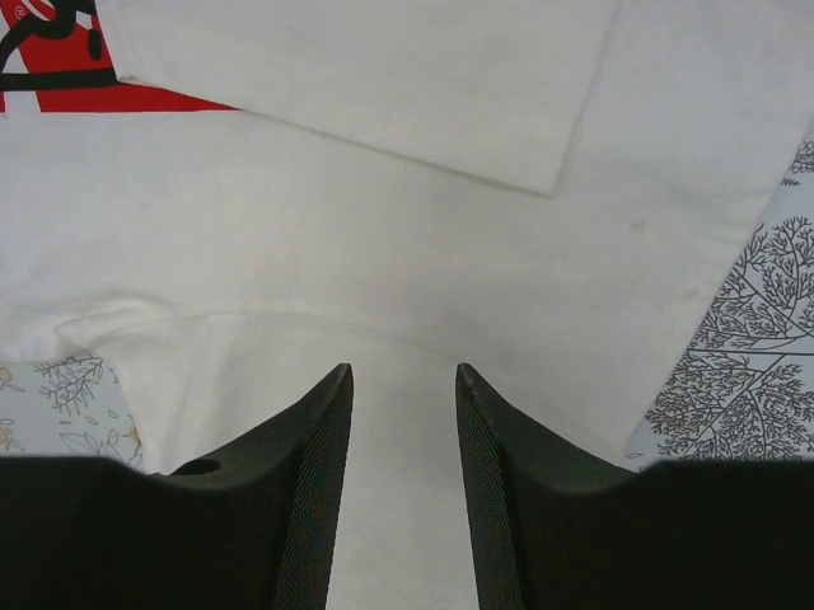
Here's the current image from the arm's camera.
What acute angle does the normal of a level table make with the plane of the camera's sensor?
69°.

